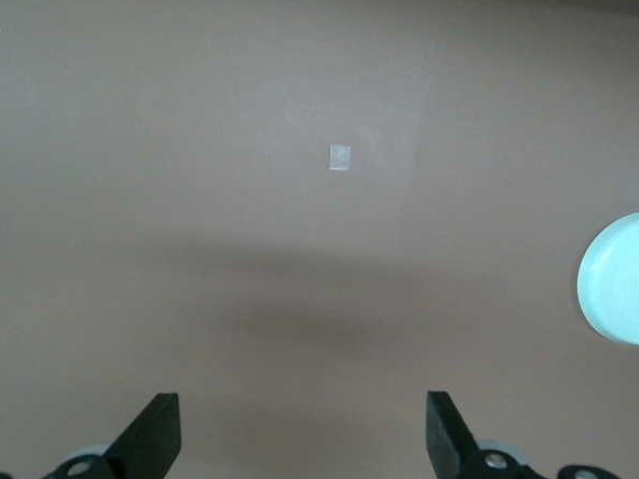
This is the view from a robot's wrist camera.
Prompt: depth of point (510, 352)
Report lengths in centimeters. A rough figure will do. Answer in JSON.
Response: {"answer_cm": 55}

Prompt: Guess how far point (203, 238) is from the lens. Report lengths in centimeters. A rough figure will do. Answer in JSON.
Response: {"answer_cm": 53}

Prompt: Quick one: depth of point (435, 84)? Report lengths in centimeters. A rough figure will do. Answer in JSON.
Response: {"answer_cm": 50}

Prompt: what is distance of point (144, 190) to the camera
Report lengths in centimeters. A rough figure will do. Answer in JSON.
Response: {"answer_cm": 52}

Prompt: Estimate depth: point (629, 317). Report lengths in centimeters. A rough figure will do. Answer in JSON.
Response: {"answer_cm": 52}

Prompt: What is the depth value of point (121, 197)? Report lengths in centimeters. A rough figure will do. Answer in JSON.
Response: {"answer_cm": 52}

